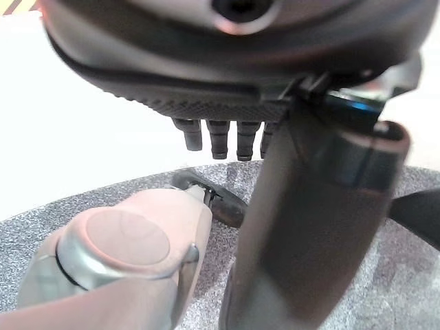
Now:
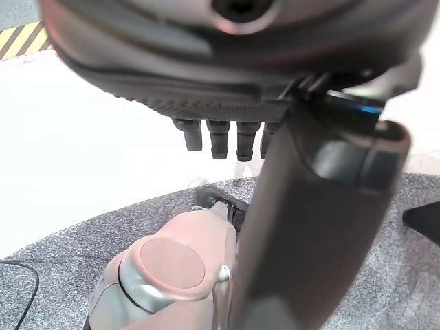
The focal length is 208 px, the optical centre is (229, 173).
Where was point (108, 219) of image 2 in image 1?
[73, 202]
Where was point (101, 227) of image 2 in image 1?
[65, 210]
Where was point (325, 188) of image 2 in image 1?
on the gripper
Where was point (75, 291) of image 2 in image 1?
hidden
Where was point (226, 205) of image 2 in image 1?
[203, 189]
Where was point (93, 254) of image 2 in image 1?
hidden
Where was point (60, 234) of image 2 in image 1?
[20, 217]
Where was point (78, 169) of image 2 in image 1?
[41, 146]
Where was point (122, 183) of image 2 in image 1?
[90, 163]
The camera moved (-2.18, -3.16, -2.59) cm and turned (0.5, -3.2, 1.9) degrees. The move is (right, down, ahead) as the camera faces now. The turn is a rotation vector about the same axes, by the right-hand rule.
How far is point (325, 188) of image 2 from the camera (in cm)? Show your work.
Same point in image 1: it moves with the camera, so can't triangulate
Estimated depth ≈ 5.4 cm
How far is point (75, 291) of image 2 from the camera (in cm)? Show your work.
Same point in image 1: hidden, so can't triangulate
Estimated depth ≈ 50.3 cm
